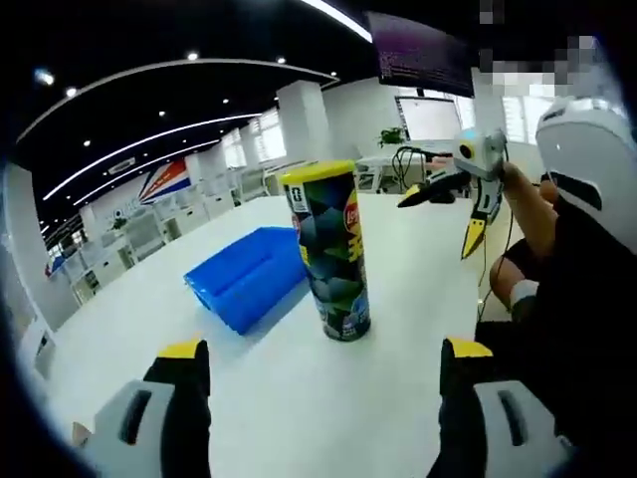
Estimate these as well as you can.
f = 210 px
Q: Please report the distance between the lens and the can at (x=330, y=254). In m, please.
A: 0.19
Q: Depth-wise, the white table at (x=280, y=397) or the point at (x=231, y=301): which comes first?
A: white table at (x=280, y=397)
Q: Range to the point at (x=289, y=71)? In m, please.
A: 3.07
